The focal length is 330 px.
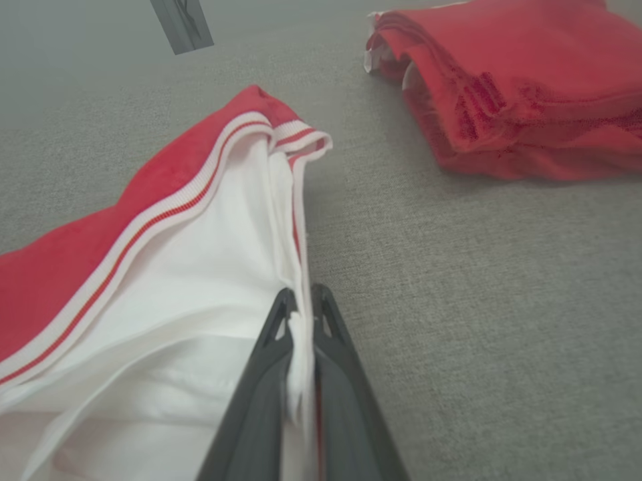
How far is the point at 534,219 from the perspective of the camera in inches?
5.52

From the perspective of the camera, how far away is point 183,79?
0.257 meters

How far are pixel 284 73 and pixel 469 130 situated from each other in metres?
0.158

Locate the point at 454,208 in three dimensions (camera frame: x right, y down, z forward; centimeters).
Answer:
(5.8, -1.4, 14.7)

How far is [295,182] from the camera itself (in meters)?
0.122

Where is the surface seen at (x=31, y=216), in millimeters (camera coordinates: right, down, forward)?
(-162, -14, 171)

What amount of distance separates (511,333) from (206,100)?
0.225 meters

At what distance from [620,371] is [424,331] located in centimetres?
6.1

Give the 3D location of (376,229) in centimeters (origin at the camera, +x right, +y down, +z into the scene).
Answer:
(2.4, -0.5, 14.6)

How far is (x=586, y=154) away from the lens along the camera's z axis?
0.144 meters

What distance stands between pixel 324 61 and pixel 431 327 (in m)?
0.207

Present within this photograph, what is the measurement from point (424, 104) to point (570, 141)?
68 mm

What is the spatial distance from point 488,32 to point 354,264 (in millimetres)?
119

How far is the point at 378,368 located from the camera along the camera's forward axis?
115 millimetres

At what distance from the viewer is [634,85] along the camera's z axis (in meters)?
0.132

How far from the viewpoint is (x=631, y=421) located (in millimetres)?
101

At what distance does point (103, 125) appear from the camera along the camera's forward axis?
8.75 inches

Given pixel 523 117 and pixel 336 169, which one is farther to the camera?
pixel 336 169

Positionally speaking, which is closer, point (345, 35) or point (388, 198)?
point (388, 198)

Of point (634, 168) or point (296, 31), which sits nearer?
point (634, 168)

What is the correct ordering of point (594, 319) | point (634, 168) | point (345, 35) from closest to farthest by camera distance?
1. point (594, 319)
2. point (634, 168)
3. point (345, 35)

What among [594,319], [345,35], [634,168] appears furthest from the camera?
[345,35]

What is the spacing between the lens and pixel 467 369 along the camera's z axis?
0.113 meters
